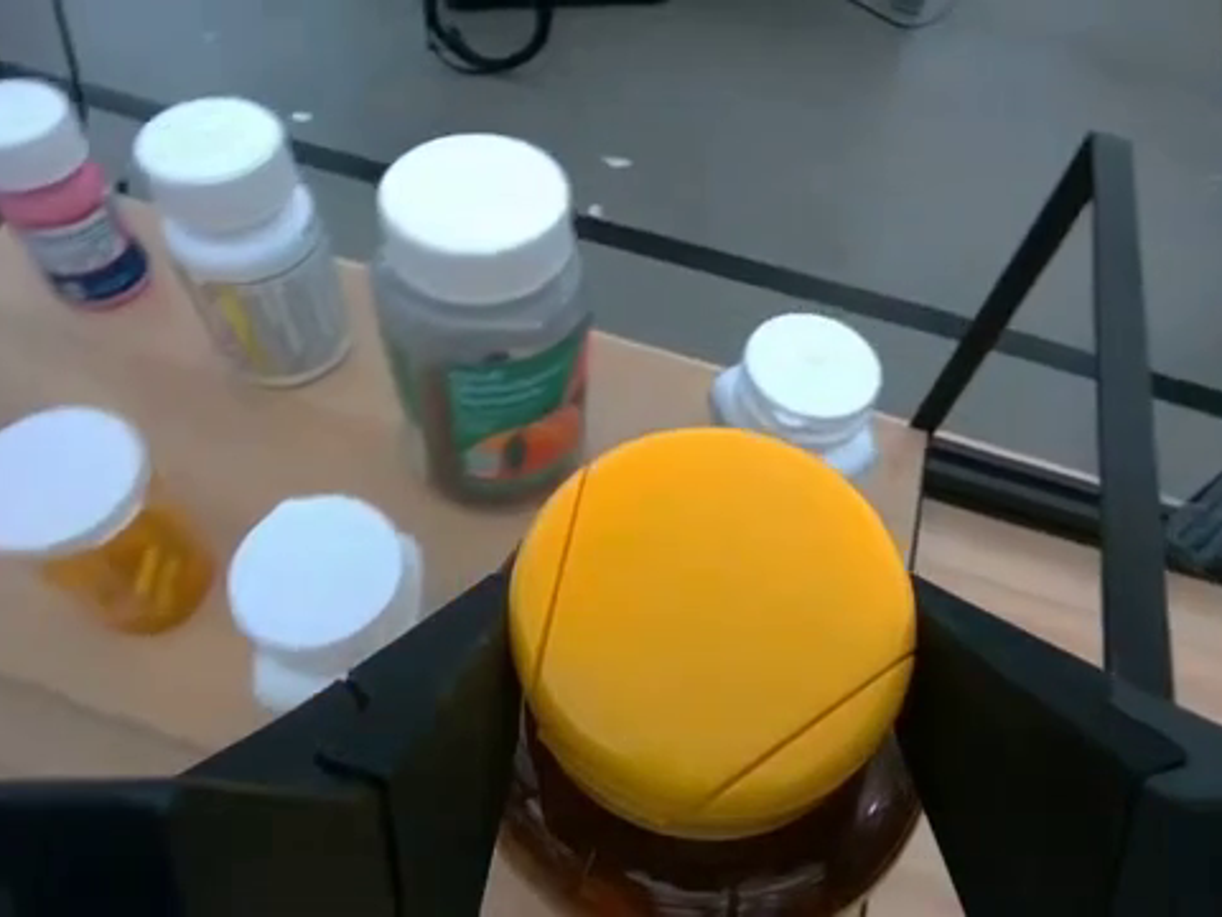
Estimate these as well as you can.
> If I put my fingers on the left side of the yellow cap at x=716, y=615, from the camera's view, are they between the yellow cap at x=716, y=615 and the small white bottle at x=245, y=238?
Yes.
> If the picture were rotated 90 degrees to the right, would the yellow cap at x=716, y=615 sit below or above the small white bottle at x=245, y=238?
Below.
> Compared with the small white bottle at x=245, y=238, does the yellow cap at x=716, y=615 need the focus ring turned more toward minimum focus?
Yes.
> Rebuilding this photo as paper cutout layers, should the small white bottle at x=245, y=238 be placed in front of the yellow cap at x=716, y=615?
No.
